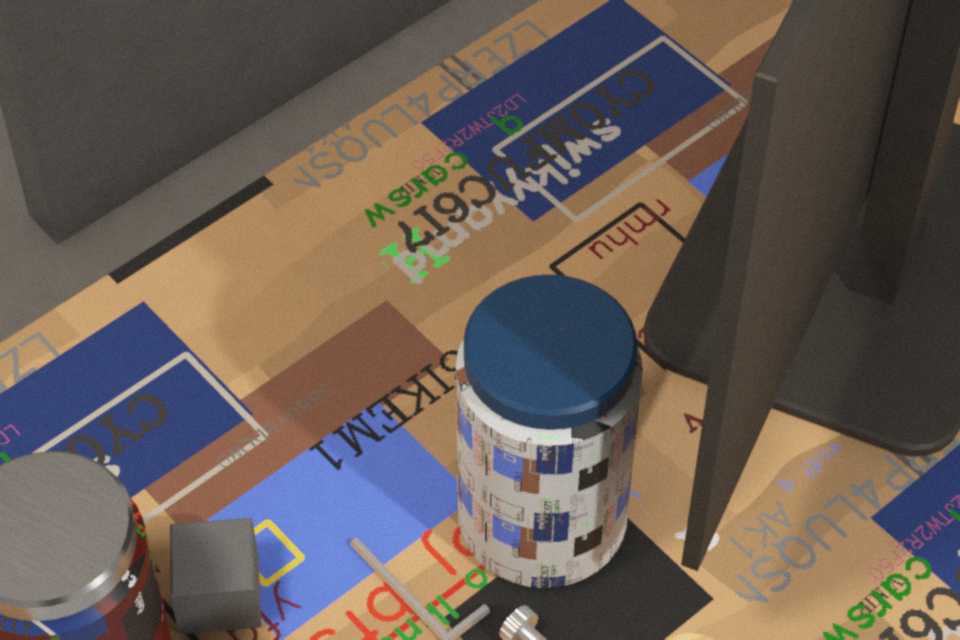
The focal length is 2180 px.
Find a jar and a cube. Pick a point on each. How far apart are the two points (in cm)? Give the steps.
Jar: at (546, 429), depth ~ 94.2 cm
Cube: at (215, 575), depth ~ 101.2 cm
Difference across the image ~ 16.7 cm
Depth difference = 101.2 - 94.2 = 7.0 cm
Straight-line distance = sqrt(difference across the image**2 + depth difference**2) = sqrt(16.7**2 + 7.0**2) = 18.1 cm
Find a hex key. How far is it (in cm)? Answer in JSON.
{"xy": [414, 601], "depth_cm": 104.3}
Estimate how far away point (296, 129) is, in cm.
232.5
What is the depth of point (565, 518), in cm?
99.7
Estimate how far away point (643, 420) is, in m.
1.111
